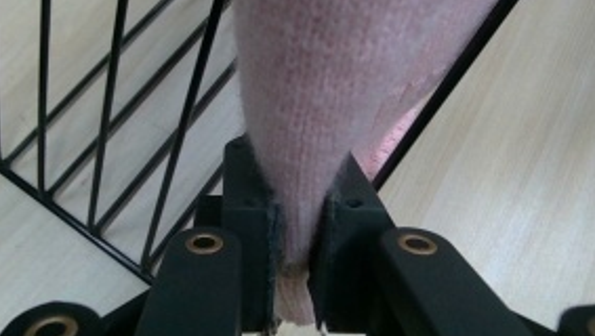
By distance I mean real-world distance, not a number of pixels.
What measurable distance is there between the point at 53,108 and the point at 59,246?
0.080 meters

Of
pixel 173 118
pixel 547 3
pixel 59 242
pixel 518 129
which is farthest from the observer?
pixel 547 3

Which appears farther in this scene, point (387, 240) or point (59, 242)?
point (59, 242)

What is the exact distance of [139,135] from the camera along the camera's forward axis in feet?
0.791

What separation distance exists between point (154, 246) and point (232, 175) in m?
0.149

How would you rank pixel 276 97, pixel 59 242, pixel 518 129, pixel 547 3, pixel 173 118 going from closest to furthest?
pixel 276 97
pixel 59 242
pixel 173 118
pixel 518 129
pixel 547 3

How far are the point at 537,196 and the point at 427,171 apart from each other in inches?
2.33

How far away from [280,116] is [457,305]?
0.118 feet

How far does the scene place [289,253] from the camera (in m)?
0.090

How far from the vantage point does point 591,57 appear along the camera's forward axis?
30.5cm

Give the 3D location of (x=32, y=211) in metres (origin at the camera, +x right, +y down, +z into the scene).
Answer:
(-0.134, 0.022, 0.218)

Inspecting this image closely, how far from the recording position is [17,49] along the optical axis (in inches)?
9.93

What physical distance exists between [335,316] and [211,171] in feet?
0.540

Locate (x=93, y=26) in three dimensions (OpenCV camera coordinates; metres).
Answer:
(-0.126, -0.088, 0.265)

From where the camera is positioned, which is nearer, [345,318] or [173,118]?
[345,318]

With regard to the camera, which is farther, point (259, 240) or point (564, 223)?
point (564, 223)

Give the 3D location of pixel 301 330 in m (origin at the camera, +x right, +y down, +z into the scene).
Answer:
(0.001, 0.075, 0.218)

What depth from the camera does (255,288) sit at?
3.24 inches

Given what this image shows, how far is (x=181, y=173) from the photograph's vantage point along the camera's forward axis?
23.6 cm

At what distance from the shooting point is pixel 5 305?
200mm

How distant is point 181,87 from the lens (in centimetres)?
25.6

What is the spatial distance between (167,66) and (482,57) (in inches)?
7.60

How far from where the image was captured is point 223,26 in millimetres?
277
